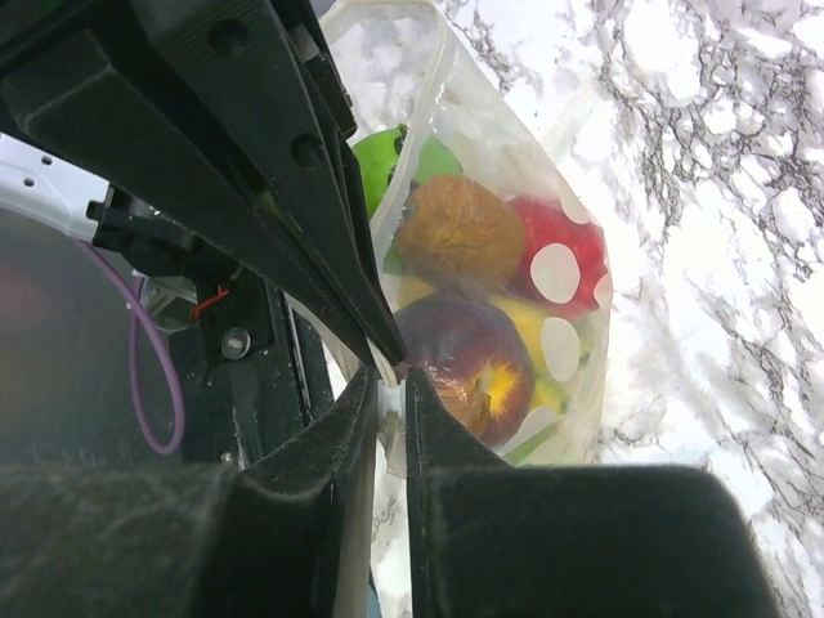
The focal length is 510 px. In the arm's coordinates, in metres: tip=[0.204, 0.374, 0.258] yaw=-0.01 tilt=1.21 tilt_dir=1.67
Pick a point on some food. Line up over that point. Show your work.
Food: at (461, 340)
Going straight down, the gripper lands at: (505, 438)
Error right in the picture ≈ 0.010 m, ignoring height (the point only appears left of the landing spot because of the viewpoint)
Error up in the picture ≈ 0.024 m
Picture right, in the arm's axes = (cos(yaw), sin(yaw)) = (cos(-0.01), sin(-0.01)) = (1.000, -0.010)
Picture up, in the arm's axes = (-sin(yaw), cos(yaw)) = (0.010, 1.000)
Move = error right * picture right + error up * picture up = 0.010 * (1.000, -0.010) + 0.024 * (0.010, 1.000) = (0.010, 0.024) m
Goal = tip + move = (0.204, 0.374) + (0.010, 0.024) = (0.214, 0.398) m
Length of the move = sqrt(0.010^2 + 0.024^2) = 0.026 m
Lined up to begin with (within 0.02 m)? 0.026 >= 0.02, so no
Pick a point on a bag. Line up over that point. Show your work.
Bag: at (491, 251)
Going straight down, the gripper lands at: (505, 438)
Error right in the picture ≈ 0.022 m, ignoring height (the point only appears left of the landing spot because of the viewpoint)
Error up in the picture ≈ 0.064 m
Picture right, in the arm's axes = (cos(yaw), sin(yaw)) = (cos(-0.01), sin(-0.01)) = (1.000, -0.010)
Picture up, in the arm's axes = (-sin(yaw), cos(yaw)) = (0.010, 1.000)
Move = error right * picture right + error up * picture up = 0.022 * (1.000, -0.010) + 0.064 * (0.010, 1.000) = (0.023, 0.064) m
Goal = tip + move = (0.204, 0.374) + (0.023, 0.064) = (0.227, 0.438) m
Length of the move = sqrt(0.023^2 + 0.064^2) = 0.068 m
Lined up to begin with (within 0.02 m)? 0.068 >= 0.02, so no
